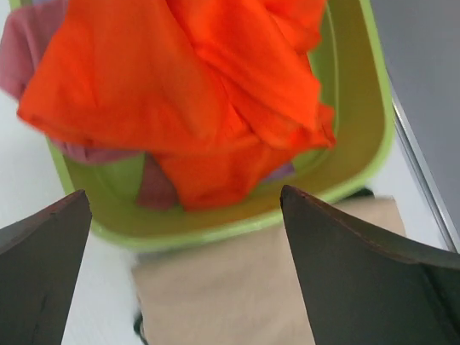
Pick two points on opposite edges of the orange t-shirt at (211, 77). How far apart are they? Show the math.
Physical size ≈ 19.1 cm
Edge pixels: (33, 77), (314, 77)
Size in the image = 314 − 33 = 281 px
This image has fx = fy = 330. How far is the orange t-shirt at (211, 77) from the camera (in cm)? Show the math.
Distance = focal length × physical size ÷ size in the image = 330 × 19.1 ÷ 281 = 22.4 cm
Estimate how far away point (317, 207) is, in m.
0.113
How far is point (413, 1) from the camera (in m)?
0.329
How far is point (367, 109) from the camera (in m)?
0.292
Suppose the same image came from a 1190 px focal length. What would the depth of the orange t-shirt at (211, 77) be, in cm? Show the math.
Distance = focal length × physical size ÷ size in the image = 1190 × 19.1 ÷ 281 = 80.9 cm
